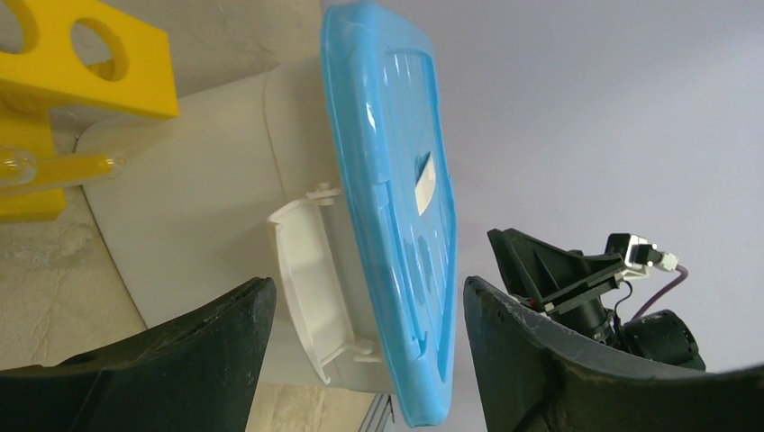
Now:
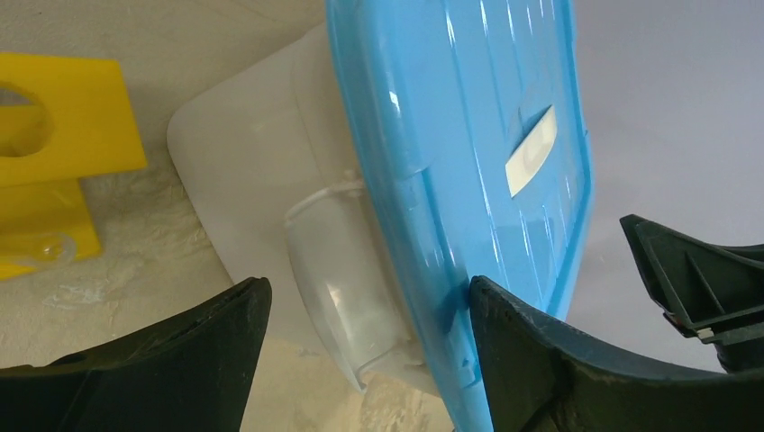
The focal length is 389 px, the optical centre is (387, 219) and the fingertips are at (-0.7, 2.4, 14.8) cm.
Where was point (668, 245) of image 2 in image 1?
[522, 245]
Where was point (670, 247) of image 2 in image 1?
[524, 247]
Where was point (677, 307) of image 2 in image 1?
[532, 289]
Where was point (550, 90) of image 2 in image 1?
[430, 139]
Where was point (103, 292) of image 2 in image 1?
[52, 257]
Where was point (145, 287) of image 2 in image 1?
[92, 260]
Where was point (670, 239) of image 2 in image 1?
[524, 241]
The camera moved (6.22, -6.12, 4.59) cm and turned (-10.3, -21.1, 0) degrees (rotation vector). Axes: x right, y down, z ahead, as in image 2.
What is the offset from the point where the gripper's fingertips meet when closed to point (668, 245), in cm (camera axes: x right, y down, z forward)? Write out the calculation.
In image 1: (522, 245)
Lens distortion: small
With the camera's turn undone = (522, 245) rotated by (10.3, 21.1, 0) degrees = (718, 172)
Disparity in y = 172 − 245 = -73 px
Pixels from centre = 172 − 219 = -47 px
Depth = (focal length × move down − pixels from centre × move ahead) ÷ disparity = (389 × (-6.12) − (-47) × 4.59) ÷ (-73) = (-2380.68 − (-215.73)) ÷ (-73) = -2164.95 ÷ (-73) = 29.7 cm
Right of the camera ≈ 21.8 cm
Down from the camera ≈ 2.0 cm
Offset = (right, down, depth) − fingertips = (21.8, 2.0, 29.7) − (-0.7, 2.4, 14.8) = (22.5, -0.4, 14.9) cm
Between the fingers? no
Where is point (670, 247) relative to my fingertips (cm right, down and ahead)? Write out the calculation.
In image 1: (524, 247)
Lens distortion: small
With the camera's turn undone = (524, 247) rotated by (10.3, 21.1, 0) degrees = (721, 174)
Disparity in y = 174 − 247 = -73 px
Pixels from centre = 174 − 219 = -45 px
Depth = (focal length × move down − pixels from centre × move ahead) ÷ disparity = (389 × (-6.12) − (-45) × 4.59) ÷ (-73) = (-2380.68 − (-206.55)) ÷ (-73) = -2174.13 ÷ (-73) = 29.8 cm
Right of the camera ≈ 22.0 cm
Down from the camera ≈ 2.2 cm
Offset = (right, down, depth) − fingertips = (22.0, 2.2, 29.8) − (-0.7, 2.4, 14.8) = (22.7, -0.2, 15.0) cm
Between the fingers? no
